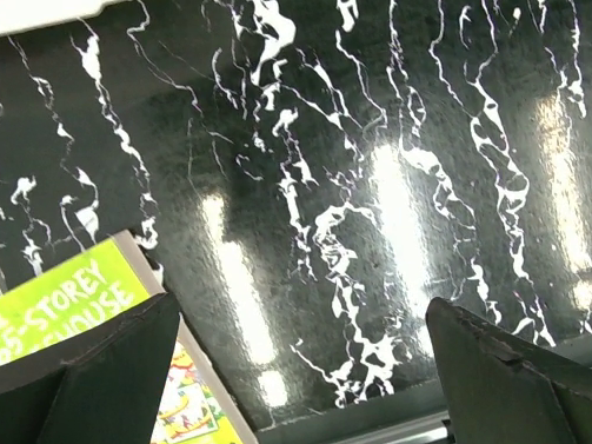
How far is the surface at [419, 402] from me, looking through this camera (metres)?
0.367
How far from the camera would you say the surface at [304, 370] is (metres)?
0.354
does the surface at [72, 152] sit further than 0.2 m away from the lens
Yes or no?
yes
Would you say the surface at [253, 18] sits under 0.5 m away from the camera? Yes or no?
yes
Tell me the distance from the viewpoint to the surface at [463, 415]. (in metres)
0.113
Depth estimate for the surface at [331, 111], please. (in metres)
0.332
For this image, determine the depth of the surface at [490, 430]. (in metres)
0.097
